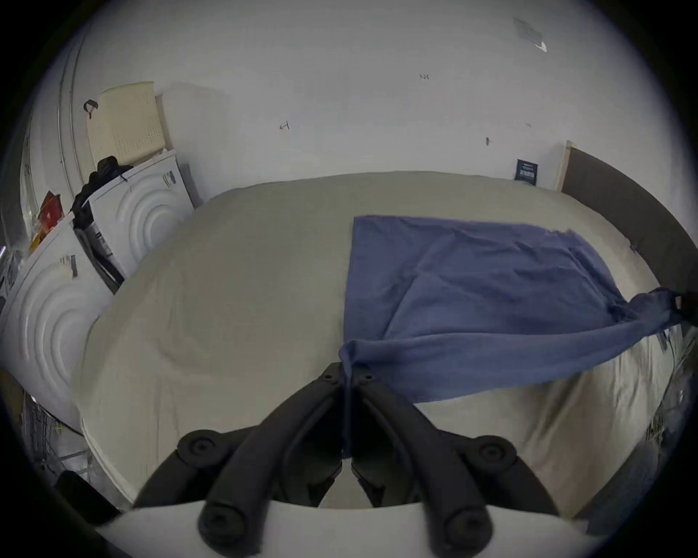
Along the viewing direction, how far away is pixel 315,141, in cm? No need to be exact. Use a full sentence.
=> The z-distance from the camera to pixel 315,141 is 80 centimeters.
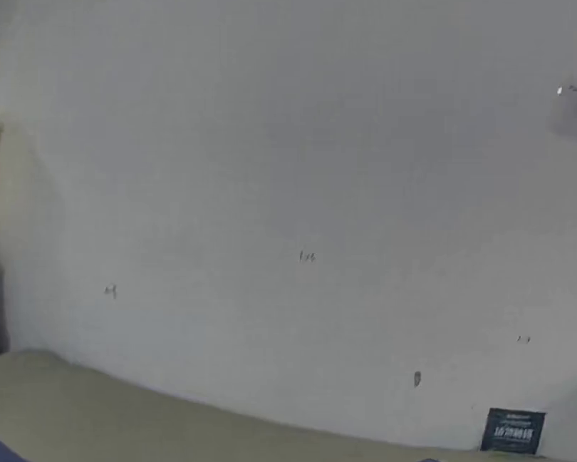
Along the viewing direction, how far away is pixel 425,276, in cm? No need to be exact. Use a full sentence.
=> The z-distance from the camera to pixel 425,276 is 97 centimeters.
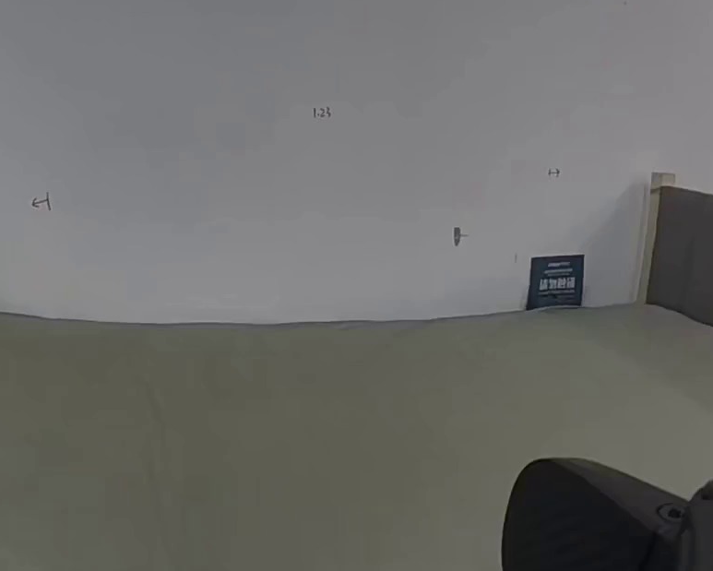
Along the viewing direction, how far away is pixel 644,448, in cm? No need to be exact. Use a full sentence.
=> The z-distance from the camera to pixel 644,448 is 70 centimeters.
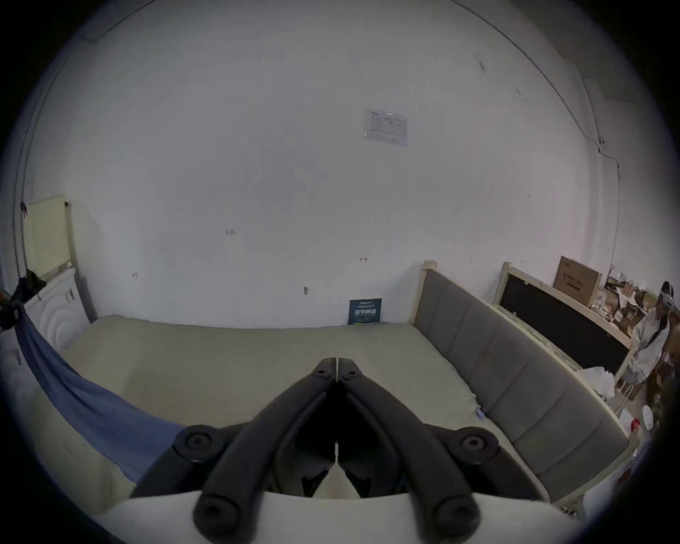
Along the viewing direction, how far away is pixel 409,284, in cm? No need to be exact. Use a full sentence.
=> The z-distance from the camera to pixel 409,284 is 105 centimeters.
